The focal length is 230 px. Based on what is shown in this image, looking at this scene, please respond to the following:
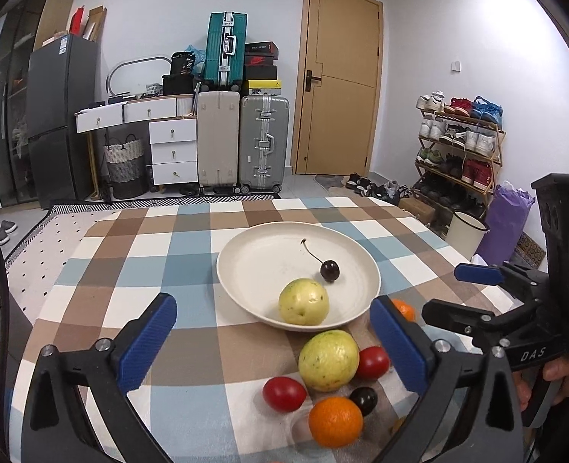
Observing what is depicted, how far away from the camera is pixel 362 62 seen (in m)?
1.810

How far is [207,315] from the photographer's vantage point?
21.7 cm

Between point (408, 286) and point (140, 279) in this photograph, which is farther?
point (408, 286)

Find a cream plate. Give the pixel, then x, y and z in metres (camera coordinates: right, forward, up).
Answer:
(260, 255), at (-0.031, 0.308, -0.032)

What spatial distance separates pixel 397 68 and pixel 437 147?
3.411 ft

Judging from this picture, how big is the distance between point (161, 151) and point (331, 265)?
1.566 metres

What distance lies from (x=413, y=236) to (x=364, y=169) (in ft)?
7.457

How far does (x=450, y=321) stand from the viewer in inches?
4.47

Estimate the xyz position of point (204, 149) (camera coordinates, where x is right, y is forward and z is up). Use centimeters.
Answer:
(-55.5, 148.3, 57.1)

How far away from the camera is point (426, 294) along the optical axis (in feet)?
0.884

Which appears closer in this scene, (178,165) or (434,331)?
(434,331)

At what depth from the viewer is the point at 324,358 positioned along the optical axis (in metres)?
0.143

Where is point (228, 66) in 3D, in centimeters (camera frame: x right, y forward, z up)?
(-37.1, 125.4, 113.1)

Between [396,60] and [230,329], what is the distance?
2660mm

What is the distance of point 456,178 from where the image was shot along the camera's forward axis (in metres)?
1.197

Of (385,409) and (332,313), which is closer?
(385,409)

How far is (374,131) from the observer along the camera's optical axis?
224.5 cm

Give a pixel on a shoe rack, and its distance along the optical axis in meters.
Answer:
(460, 142), 1.058 meters

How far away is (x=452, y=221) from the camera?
1.056m

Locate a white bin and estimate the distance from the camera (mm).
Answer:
[466, 232], 950 mm

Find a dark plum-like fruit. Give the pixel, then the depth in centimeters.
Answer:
(364, 399), 13.2 centimeters

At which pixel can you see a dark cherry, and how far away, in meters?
(329,270), 0.267 meters

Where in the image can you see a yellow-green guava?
(304,301)
